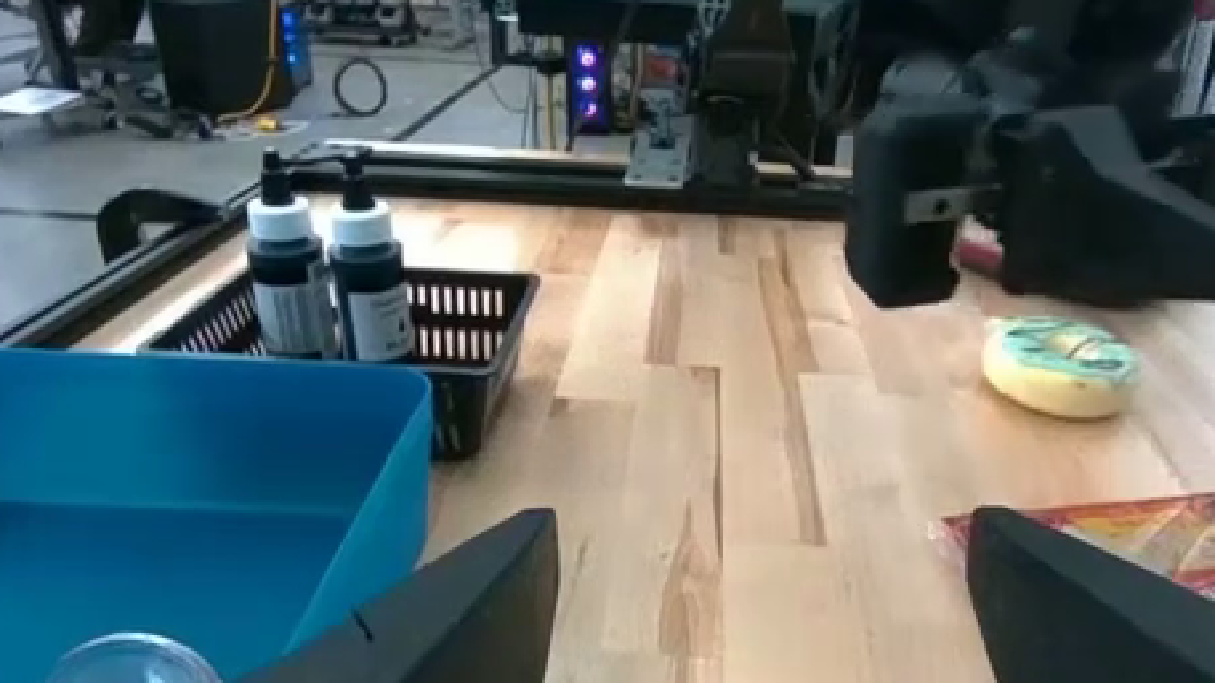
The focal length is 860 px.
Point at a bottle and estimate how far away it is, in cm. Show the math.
Location: (285, 248)
Endpoints: (247, 262), (323, 249)
Apparent span = √((323 − 247)² + (262 − 249)²) = 77 px
Physical span ≈ 3.5 cm
Depth = focal length × physical span / apparent span = 860 × 3.5 / 77 = 39.1 cm
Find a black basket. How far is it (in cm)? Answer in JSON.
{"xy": [466, 304], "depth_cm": 45.6}
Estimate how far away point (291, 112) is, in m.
4.634
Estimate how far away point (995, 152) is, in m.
0.258
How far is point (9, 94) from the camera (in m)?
4.164
